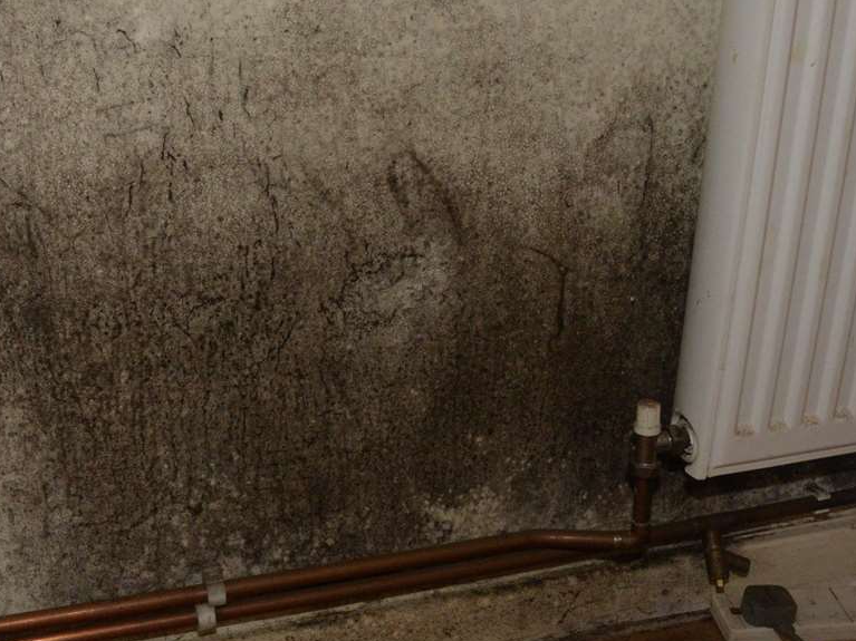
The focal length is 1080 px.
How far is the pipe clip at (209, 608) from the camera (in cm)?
118.5
